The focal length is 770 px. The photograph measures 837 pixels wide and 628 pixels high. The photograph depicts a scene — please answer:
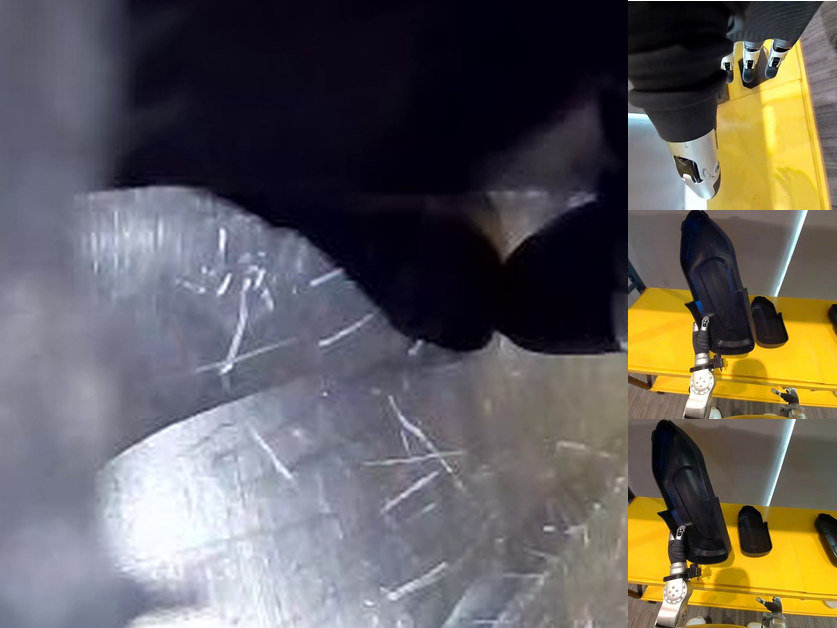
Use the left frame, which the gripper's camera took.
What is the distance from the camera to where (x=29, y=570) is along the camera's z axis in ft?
0.174

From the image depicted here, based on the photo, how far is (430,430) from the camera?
0.101 meters

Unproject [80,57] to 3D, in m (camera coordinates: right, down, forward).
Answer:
(-0.032, -0.034, 0.109)

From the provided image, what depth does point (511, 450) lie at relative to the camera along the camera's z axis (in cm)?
10.8

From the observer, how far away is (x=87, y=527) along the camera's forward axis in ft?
0.224

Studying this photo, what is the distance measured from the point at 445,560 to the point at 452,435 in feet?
0.054

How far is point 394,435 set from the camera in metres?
0.098

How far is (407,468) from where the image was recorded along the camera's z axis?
0.321ft

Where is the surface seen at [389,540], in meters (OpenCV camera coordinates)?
(0.009, 0.027, 0.091)

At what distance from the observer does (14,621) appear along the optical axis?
0.163 ft

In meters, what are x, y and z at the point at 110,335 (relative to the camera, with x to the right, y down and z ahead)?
(-0.020, 0.002, 0.078)

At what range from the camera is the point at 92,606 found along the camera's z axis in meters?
0.062

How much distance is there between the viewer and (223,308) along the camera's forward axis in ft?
0.290
